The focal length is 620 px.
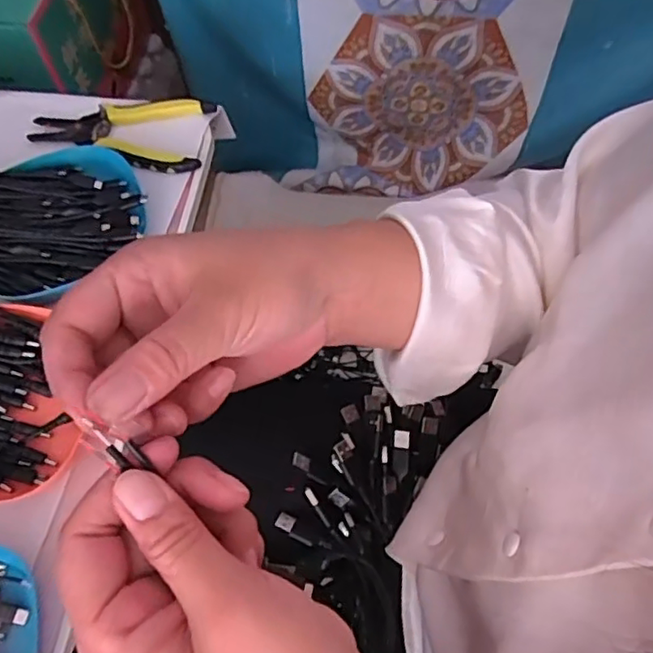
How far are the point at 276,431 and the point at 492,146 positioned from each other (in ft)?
1.945

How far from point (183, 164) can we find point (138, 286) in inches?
13.10

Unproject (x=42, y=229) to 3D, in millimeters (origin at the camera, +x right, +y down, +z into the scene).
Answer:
(-225, -77, 488)

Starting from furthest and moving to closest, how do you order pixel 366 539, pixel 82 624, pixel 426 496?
pixel 366 539 > pixel 426 496 > pixel 82 624

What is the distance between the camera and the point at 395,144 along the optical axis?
0.948 metres

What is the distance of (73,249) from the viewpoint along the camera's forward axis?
1.585 ft

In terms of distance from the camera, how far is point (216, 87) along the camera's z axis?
2.970ft

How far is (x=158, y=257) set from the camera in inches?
9.61

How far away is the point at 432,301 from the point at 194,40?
0.683 metres

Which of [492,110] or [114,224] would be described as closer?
[114,224]

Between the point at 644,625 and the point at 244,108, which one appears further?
the point at 244,108

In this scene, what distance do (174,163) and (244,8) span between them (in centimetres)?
36.1

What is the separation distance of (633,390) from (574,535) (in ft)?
0.202

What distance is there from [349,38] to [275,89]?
0.158 m

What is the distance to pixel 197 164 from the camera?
54.6 centimetres

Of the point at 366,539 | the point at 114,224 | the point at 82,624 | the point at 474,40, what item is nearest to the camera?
the point at 82,624

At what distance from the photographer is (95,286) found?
0.768 feet

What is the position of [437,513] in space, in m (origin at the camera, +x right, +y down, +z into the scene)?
(0.063, 0.105, 0.347)

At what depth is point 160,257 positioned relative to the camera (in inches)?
9.61

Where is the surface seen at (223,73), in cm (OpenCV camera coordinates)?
(-14.8, -36.2, 88.1)

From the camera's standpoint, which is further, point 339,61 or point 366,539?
point 339,61

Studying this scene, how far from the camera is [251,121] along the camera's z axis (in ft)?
3.117

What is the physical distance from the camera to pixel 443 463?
1.208 ft
